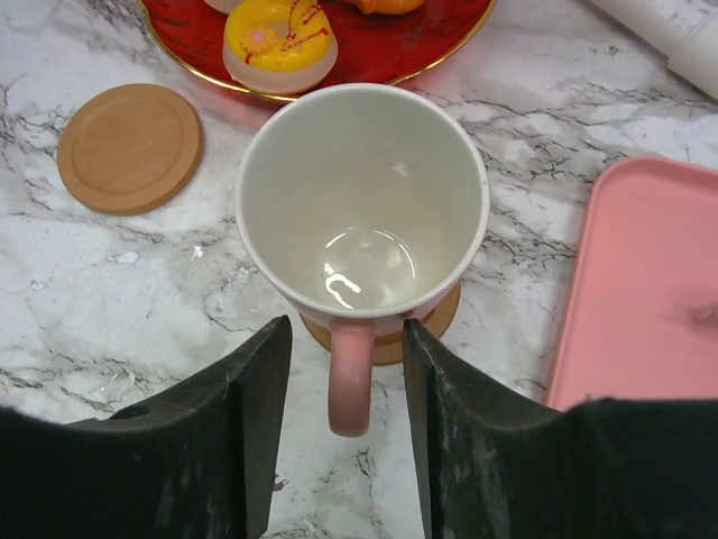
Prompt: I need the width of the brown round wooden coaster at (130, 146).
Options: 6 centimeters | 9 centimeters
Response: 9 centimeters

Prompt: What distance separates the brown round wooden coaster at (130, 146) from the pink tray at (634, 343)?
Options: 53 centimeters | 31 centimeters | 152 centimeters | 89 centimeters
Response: 31 centimeters

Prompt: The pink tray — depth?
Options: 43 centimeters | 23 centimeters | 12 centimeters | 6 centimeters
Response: 23 centimeters

